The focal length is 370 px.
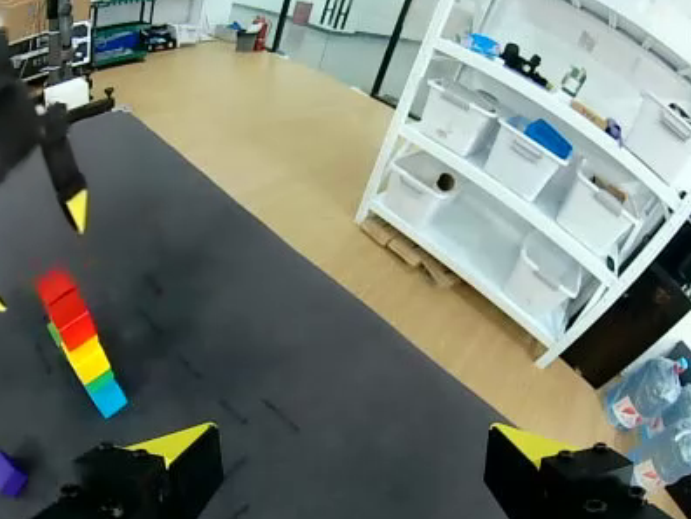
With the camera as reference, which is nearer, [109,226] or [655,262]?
[109,226]

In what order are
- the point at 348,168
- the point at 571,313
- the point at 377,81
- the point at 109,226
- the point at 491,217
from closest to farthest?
the point at 109,226 → the point at 571,313 → the point at 491,217 → the point at 348,168 → the point at 377,81

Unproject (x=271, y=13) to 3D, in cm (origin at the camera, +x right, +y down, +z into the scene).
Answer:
(-77.3, -250.6, 307.7)

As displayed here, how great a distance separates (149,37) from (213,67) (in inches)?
26.60

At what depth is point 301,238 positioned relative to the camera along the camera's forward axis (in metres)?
1.590

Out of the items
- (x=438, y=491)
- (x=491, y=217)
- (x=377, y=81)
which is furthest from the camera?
(x=377, y=81)

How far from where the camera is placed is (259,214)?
5.336 ft

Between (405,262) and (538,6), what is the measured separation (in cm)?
137.5

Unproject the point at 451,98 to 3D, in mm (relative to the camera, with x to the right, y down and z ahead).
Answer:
(382, -612, 1255)

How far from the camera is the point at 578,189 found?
109.7 cm

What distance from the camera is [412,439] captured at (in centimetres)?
34.7

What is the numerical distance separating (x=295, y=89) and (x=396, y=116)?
5.614 feet

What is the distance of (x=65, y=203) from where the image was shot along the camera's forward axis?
217 millimetres

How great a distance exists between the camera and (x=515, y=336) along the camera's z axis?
4.908 feet

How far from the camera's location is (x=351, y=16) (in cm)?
281.9

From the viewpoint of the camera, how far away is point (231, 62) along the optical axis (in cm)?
293.7

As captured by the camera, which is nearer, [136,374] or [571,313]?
[136,374]

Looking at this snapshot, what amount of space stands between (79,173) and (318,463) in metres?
0.322

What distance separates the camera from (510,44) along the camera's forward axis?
1.260 meters

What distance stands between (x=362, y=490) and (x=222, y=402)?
6.24 inches

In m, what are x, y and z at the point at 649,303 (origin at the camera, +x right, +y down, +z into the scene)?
(1.214, 0.137, 1.101)

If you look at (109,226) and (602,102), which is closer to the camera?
(109,226)

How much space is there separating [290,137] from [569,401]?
209.8 centimetres
